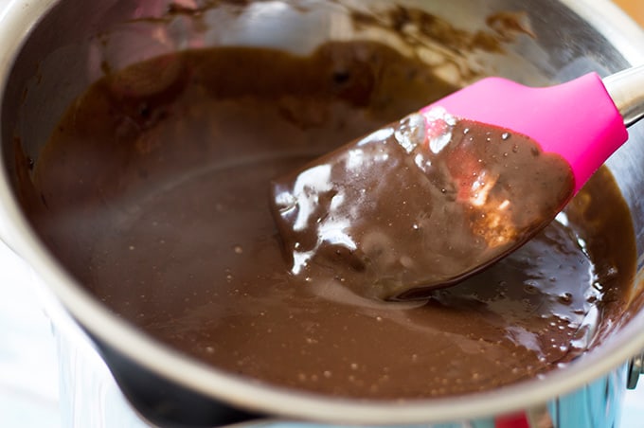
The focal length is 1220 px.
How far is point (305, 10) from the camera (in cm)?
34.4
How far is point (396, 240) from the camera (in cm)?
29.7
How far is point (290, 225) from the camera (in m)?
0.310
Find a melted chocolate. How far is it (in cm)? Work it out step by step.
Location: (226, 260)
Edge pixels: (18, 151), (610, 322)
Span in the image = sqrt((610 - 18)^2 + (322 - 151)^2) = 616 px
True span ≈ 16.0 cm
Depth = focal length * true span / span in the image = 1220 * 16.0 / 616 = 31.7 cm
